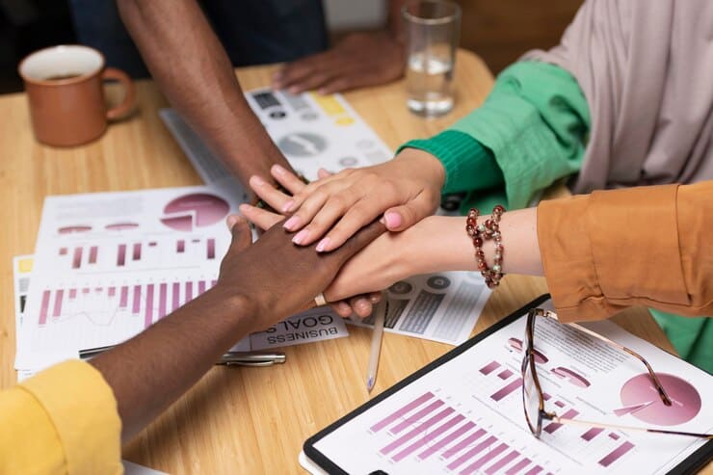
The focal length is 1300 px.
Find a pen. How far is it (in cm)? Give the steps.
Position in the image: (224, 358)
Endpoints: (79, 353), (285, 358)
Span in pixels = √((285 − 79)² + (358 − 353)²) = 206 px
Physical span ≈ 13.7 cm
Depth = focal length × physical span ÷ span in pixels = 1300 × 13.7 ÷ 206 = 86.5 cm
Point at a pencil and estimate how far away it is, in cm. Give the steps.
Position in the image: (377, 340)
Endpoints: (369, 391), (383, 292)
Span in pixels = √((383 − 369)² + (391 − 292)²) = 100 px
Physical span ≈ 6.8 cm
Depth = focal length × physical span ÷ span in pixels = 1300 × 6.8 ÷ 100 = 88.4 cm
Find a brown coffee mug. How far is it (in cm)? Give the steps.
Position in the image: (71, 93)
Endpoints: (24, 59), (107, 120)
Span in pixels = √((107 − 24)² + (120 − 59)²) = 103 px
Physical span ≈ 8.6 cm
Depth = focal length × physical span ÷ span in pixels = 1300 × 8.6 ÷ 103 = 108.5 cm
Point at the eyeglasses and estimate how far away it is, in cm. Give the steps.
Position in the image: (539, 397)
Endpoints: (523, 366), (712, 434)
Span in pixels = √((712 − 523)² + (434 − 366)²) = 201 px
Physical span ≈ 12.6 cm
Depth = focal length × physical span ÷ span in pixels = 1300 × 12.6 ÷ 201 = 81.5 cm
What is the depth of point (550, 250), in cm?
86.1
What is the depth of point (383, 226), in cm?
94.6
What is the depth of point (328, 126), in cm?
111.7
